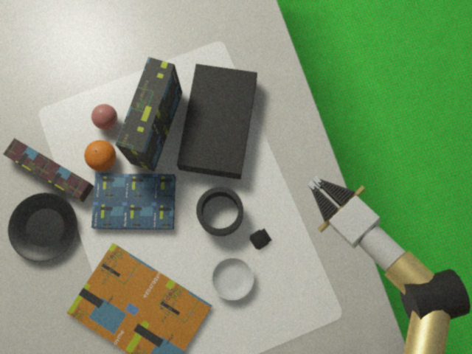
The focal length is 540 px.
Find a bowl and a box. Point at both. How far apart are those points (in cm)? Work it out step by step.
Bowl: at (232, 278), depth ≈ 112.3 cm
Box: at (49, 169), depth ≈ 114.5 cm
Offset across the image ≈ 44.8 cm
Depth offset = 114.5 − 112.3 = 2.2 cm
Straight-line distance = √(offset across the image² + depth offset²) = √(44.8² + 2.2²) = 44.9 cm
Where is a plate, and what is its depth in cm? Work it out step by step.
Pixel: (42, 227)
Edge pixels: (17, 252), (67, 202)
Size in pixels = √((67 − 17)² + (252 − 202)²) = 71 px
True size ≈ 14.4 cm
Distance from the camera = focal length × true size / size in pixels = 540 × 14.4 / 71 = 109.5 cm
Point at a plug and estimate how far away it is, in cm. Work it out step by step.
Pixel: (260, 239)
Edge pixels: (252, 244), (268, 234)
Size in pixels = √((268 − 252)² + (244 − 234)²) = 19 px
True size ≈ 3.9 cm
Distance from the camera = focal length × true size / size in pixels = 540 × 3.9 / 19 = 110.8 cm
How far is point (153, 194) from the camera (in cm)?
115.0
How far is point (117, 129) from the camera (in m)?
1.20
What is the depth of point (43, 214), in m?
1.16
